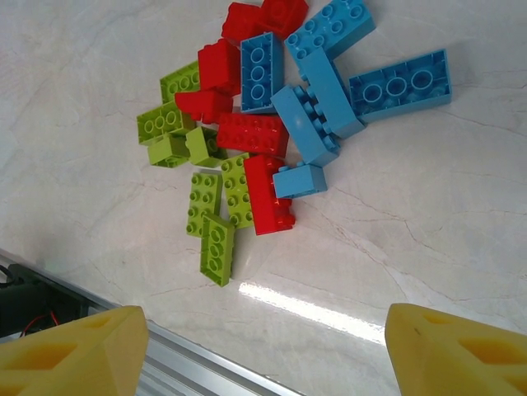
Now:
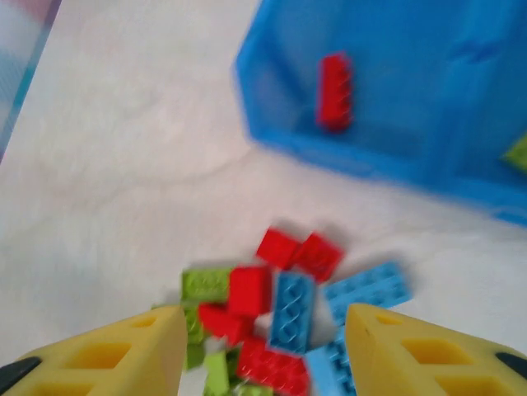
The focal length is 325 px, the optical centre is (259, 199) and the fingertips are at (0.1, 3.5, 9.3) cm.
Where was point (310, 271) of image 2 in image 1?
[272, 29]
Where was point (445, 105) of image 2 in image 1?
out of view
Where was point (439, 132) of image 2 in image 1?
out of view
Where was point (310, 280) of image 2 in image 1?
[274, 36]
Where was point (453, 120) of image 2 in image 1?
out of view
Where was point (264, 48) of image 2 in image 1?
out of view
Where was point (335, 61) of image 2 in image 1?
out of view
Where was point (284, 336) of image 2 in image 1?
[254, 97]
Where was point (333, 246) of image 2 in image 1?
out of view
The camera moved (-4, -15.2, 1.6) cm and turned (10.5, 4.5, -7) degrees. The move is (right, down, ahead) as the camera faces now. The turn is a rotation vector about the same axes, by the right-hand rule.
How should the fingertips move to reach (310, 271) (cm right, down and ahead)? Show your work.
Same point in image 1: (272, 29)
Lens distortion: small
Without the rotation = (272, 29) rotated by (-10.5, -4.5, 7) degrees = (262, 100)
Parallax in y = 100 − 271 = -171 px
Pixels from centre = 100 − 199 = -99 px
Depth = (focal length × move down − pixels from centre × move ahead) / parallax = (325 × (-15.2) − (-99) × 1.6) / (-171) = (-4940 − (-158.4)) / (-171) = -4781.6 / (-171) = 28.0 cm
Right of the camera = (x − centre x) × depth / focal length = (310 − 259) × 28.0 / 325 = 4.4 cm
Down from the camera = (y − centre y) × depth / focal length = (271 − 199) × 28.0 / 325 = 6.2 cm
Offset = (right, down, depth) − fingertips = (4.4, 6.2, 28.0) − (0.1, 3.5, 9.3) = (4.3, 2.7, 18.7) cm
Between the fingers? no
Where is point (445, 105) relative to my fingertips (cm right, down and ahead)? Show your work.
Same point in image 1: out of view, so can't triangulate
Estimated depth ≈ 17.5 cm
Right of the camera ≈ 10.2 cm
Down from the camera ≈ -5.1 cm
Offset = (right, down, depth) − fingertips = (10.2, -5.1, 17.5) − (0.1, 3.5, 9.3) = (10.1, -8.6, 8.2) cm
Between the fingers? no
